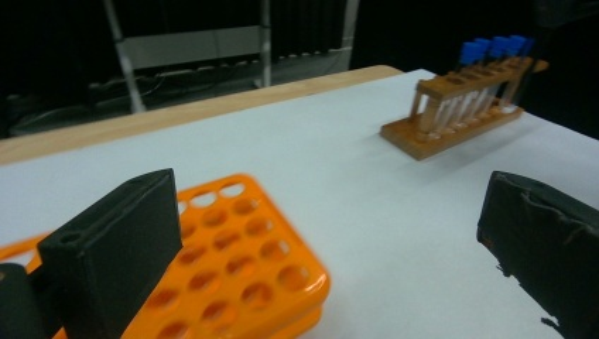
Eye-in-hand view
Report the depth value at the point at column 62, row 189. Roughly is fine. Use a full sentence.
The point at column 62, row 189 lies at roughly 294 mm from the camera.

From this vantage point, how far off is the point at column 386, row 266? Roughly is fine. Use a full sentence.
The camera sees the point at column 386, row 266 at a depth of 247 mm.

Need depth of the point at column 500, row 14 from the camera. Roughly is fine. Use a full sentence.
The image puts the point at column 500, row 14 at a depth of 965 mm.

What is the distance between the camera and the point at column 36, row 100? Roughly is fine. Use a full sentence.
The camera is separated from the point at column 36, row 100 by 1609 mm.

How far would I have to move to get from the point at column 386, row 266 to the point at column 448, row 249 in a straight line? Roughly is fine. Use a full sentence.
From the point at column 386, row 266 to the point at column 448, row 249 it is 62 mm.

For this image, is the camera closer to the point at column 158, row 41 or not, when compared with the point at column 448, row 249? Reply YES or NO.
NO.

